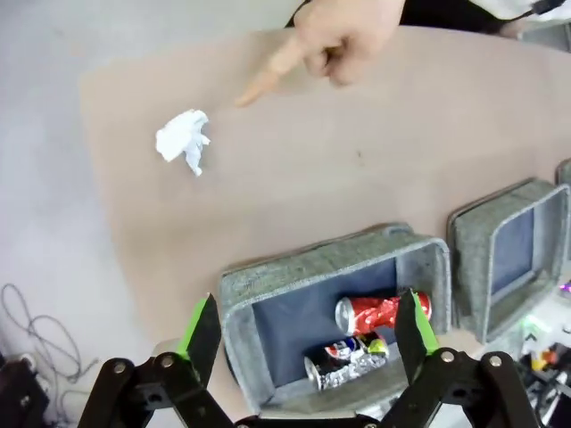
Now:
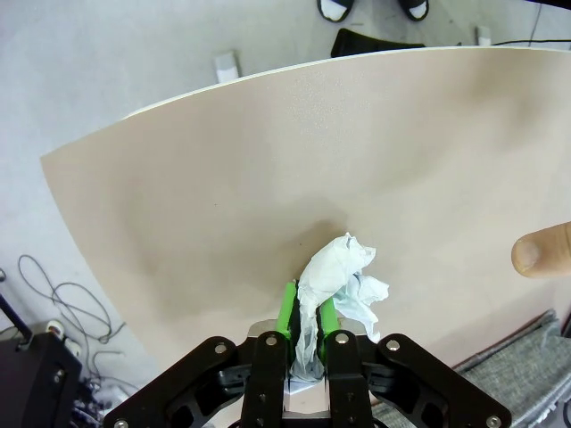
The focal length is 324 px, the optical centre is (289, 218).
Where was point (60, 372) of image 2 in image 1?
[27, 398]
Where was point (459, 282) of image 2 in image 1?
[266, 153]
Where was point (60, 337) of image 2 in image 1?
[31, 369]
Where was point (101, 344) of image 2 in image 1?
[70, 384]
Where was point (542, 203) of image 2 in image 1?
[323, 110]
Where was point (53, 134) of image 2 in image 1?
[48, 176]
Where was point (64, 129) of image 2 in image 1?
[58, 174]
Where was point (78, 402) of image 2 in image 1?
out of view
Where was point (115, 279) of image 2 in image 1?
[92, 129]
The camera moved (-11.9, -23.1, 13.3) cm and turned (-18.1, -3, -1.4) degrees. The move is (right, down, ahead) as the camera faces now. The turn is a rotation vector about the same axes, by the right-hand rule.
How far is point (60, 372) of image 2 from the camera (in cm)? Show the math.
In image 1: (27, 398)
Lens distortion: too large to triangulate
Estimated depth ≈ 102.3 cm
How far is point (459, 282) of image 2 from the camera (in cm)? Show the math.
In image 1: (266, 153)
Lens distortion: too large to triangulate
Estimated depth ≈ 19.7 cm
